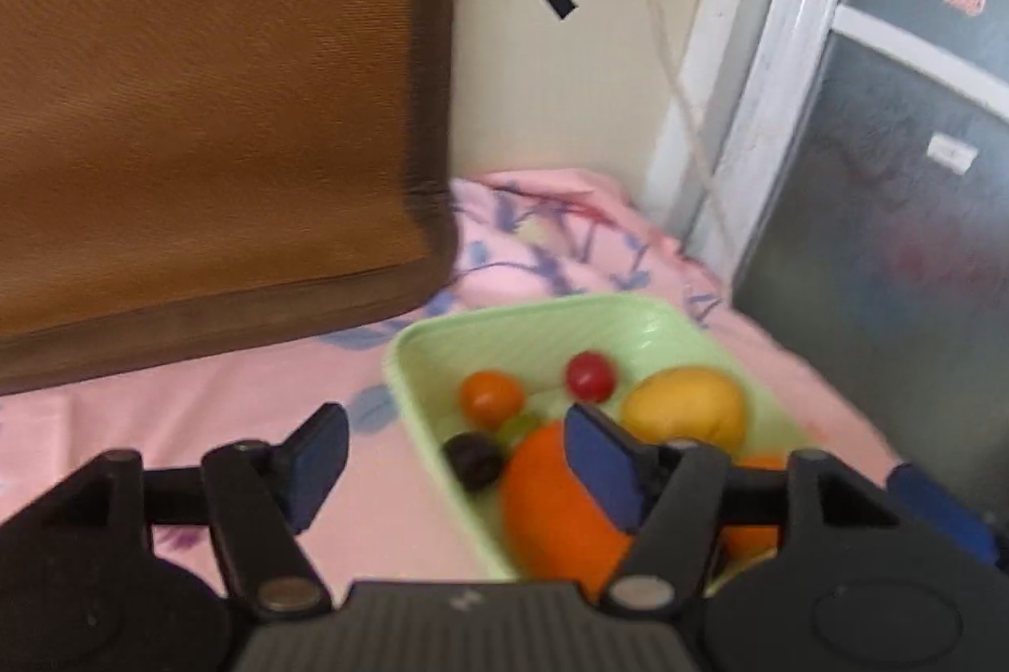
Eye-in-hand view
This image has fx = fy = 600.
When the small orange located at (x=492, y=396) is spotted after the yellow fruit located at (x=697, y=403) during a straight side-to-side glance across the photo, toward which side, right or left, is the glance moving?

Left

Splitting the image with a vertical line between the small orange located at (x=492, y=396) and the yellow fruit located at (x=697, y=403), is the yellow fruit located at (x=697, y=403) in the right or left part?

Right

